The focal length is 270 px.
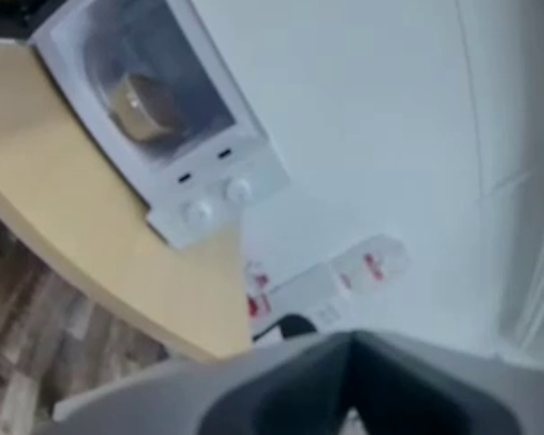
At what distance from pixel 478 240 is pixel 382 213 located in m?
1.22

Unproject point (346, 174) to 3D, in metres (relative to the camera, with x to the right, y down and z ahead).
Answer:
(0.385, -0.227, 1.369)

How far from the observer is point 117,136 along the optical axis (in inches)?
16.08

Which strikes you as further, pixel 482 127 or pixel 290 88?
pixel 482 127

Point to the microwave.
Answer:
(160, 97)

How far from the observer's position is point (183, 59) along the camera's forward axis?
0.50 metres

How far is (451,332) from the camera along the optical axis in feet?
9.55

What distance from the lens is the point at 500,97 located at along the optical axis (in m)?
1.22

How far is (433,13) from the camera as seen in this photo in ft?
3.06

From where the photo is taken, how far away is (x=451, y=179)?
4.974 feet

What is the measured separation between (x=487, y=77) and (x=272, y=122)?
131.7cm

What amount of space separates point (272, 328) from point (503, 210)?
2183mm

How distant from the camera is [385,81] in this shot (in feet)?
3.65

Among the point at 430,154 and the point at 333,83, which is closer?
the point at 333,83

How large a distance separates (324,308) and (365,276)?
1.081 ft

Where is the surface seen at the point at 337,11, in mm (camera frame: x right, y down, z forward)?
(227, -859, 923)

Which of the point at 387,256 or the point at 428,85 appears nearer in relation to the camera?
the point at 428,85

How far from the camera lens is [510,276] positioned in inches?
99.79
